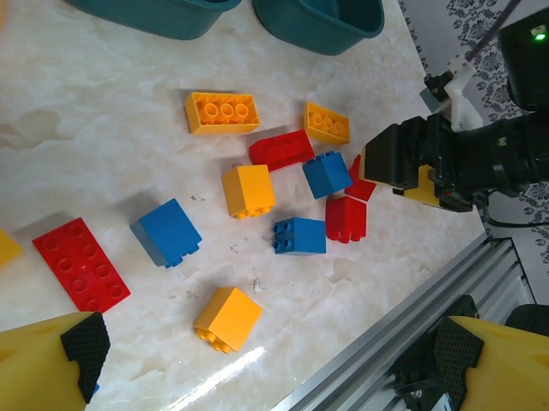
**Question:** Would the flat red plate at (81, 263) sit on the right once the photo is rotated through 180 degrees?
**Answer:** Yes

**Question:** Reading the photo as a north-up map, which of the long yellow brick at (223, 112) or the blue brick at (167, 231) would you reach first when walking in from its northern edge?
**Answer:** The long yellow brick

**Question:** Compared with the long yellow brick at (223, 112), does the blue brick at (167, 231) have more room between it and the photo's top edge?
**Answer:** Yes

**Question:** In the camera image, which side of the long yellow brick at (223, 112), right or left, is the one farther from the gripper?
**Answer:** Left

